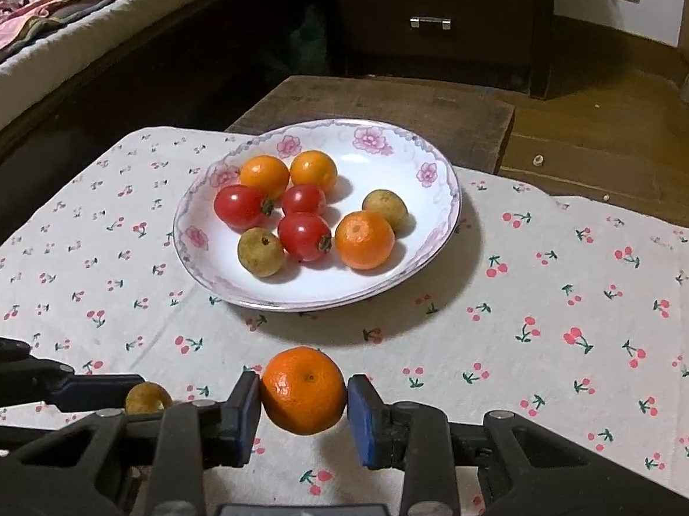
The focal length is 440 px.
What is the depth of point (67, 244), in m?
0.343
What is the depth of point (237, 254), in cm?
26.4
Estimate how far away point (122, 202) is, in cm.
37.0
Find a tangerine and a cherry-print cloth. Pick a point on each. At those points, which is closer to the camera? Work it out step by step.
Tangerine: at (304, 389), depth ≈ 13.9 cm
Cherry-print cloth: at (561, 344), depth ≈ 20.5 cm
Compare the depths: 13.9 < 20.5
Closer to the camera: tangerine
